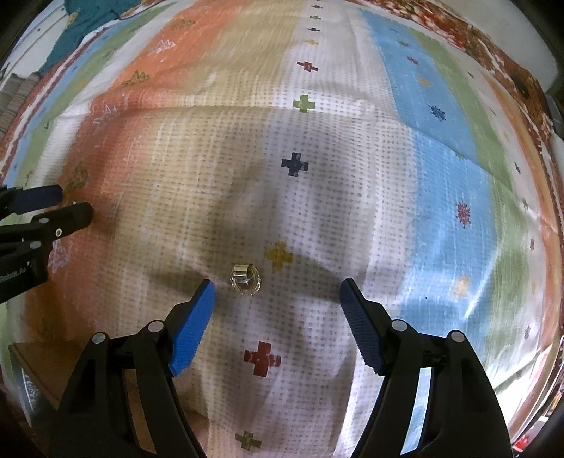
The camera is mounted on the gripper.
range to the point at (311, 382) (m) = 0.098
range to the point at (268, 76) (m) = 0.148
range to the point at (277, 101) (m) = 0.141
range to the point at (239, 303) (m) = 0.110
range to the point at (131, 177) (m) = 0.125
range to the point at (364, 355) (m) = 0.077
